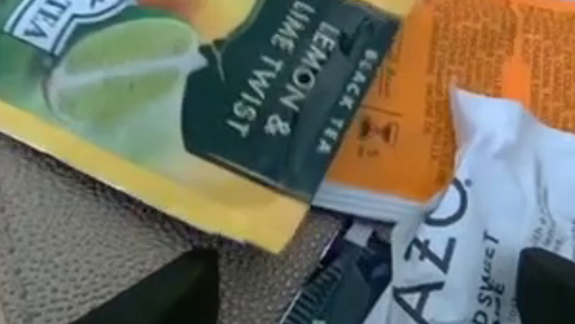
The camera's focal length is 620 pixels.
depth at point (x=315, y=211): 4.6 in
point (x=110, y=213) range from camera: 4.4 in
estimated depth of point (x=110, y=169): 4.3 in
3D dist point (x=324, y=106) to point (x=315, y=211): 0.8 in
